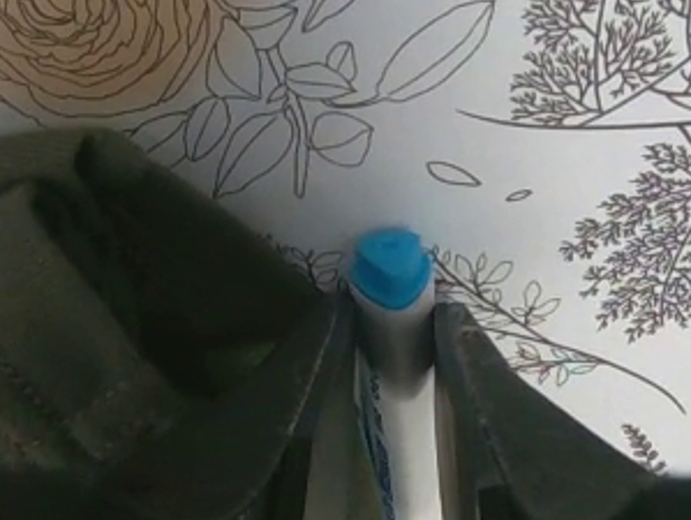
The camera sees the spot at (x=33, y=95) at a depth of 12.6 cm.
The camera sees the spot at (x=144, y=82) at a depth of 12.5 cm.
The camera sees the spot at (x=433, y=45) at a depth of 12.3 cm.
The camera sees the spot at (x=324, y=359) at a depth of 11.4 cm.
